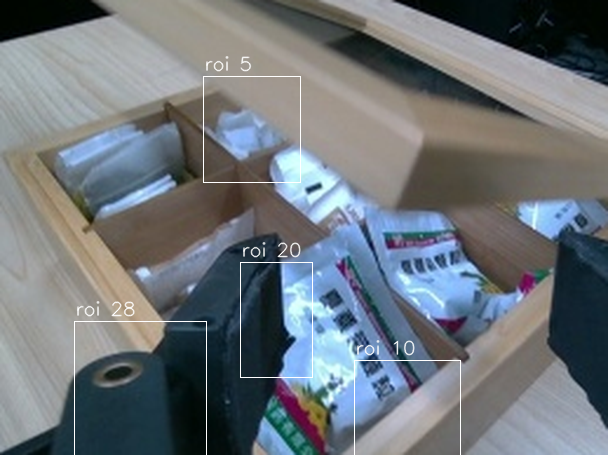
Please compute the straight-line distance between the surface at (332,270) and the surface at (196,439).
12.4 centimetres
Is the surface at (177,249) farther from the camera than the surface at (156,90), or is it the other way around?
the surface at (156,90)
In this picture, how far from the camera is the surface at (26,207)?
34.9 centimetres
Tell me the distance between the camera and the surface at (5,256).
31.8 centimetres
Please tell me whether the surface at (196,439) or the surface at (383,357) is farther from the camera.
the surface at (383,357)
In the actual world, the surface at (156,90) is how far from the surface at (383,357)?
35.6 centimetres
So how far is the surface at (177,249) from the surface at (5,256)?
13.1 centimetres
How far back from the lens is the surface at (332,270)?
19.1 centimetres
